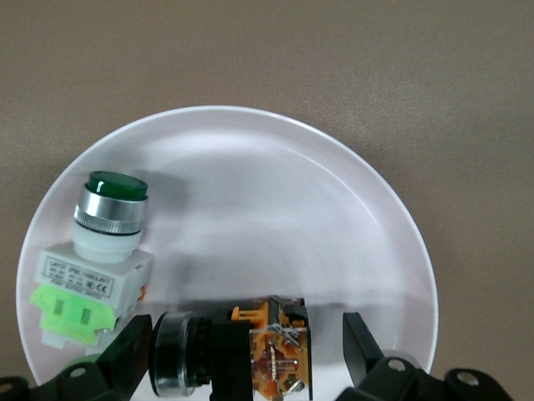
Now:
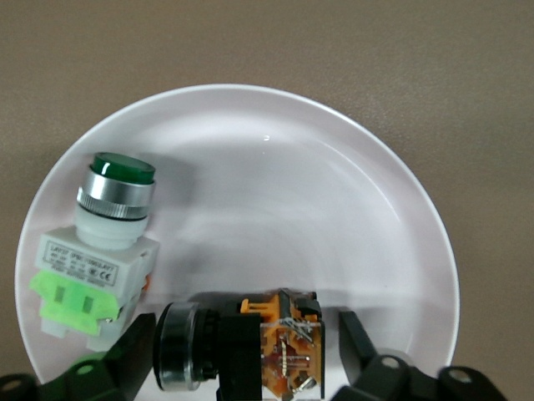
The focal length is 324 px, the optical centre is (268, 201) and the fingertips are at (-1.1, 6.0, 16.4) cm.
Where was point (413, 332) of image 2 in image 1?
[398, 335]
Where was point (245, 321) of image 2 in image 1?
[235, 328]
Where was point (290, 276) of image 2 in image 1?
[279, 283]
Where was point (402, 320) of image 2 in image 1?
[387, 323]
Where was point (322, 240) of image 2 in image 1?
[308, 248]
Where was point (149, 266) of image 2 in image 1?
[144, 277]
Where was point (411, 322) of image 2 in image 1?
[396, 324]
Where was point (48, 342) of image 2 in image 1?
[49, 353]
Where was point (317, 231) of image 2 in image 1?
[303, 240]
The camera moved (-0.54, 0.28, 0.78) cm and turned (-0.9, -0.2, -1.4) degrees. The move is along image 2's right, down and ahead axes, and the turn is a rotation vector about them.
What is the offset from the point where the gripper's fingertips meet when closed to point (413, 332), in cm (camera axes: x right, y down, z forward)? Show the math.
Match in image 1: (398, 335)
Lens distortion: small
Corrected for the turn = (398, 335) rotated by (0.9, 0.2, 1.4) degrees = (395, 332)
Shift in x = 395 - 413 = -18 px
Pixels from centre = 395 - 268 = 127 px
Depth = (focal length * move right - pixels from centre * move ahead) / shift = (324 * (-0.54) - 127 * 0.78) / (-18) = (-174.96 - 99.06) / (-18) = -274.02 / (-18) = 15.2 cm
Right of the camera = (x - centre x) * depth / focal length = (413 - 268) * 15.2 / 324 = 6.8 cm
Down from the camera = (y - centre y) * depth / focal length = (332 - 201) * 15.2 / 324 = 6.1 cm
Offset = (right, down, depth) - fingertips = (6.8, 6.1, 15.2) - (-1.1, 6.0, 16.4) = (7.9, 0.1, -1.2) cm
Between the fingers? no
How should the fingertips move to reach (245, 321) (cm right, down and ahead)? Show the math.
Match in image 1: (235, 328)
Lens distortion: small
Corrected for the turn = (235, 328) rotated by (0.9, 0.2, 1.4) degrees = (233, 321)
Shift in x = 233 - 245 = -12 px
Pixels from centre = 233 - 268 = -35 px
Depth = (focal length * move right - pixels from centre * move ahead) / shift = (324 * (-0.54) - (-35) * 0.78) / (-12) = (-174.96 - (-27.3)) / (-12) = -147.66 / (-12) = 12.3 cm
Right of the camera = (x - centre x) * depth / focal length = (245 - 268) * 12.3 / 324 = -0.9 cm
Down from the camera = (y - centre y) * depth / focal length = (321 - 201) * 12.3 / 324 = 4.6 cm
Offset = (right, down, depth) - fingertips = (-0.9, 4.6, 12.3) - (-1.1, 6.0, 16.4) = (0.2, -1.4, -4.1) cm
Between the fingers? no
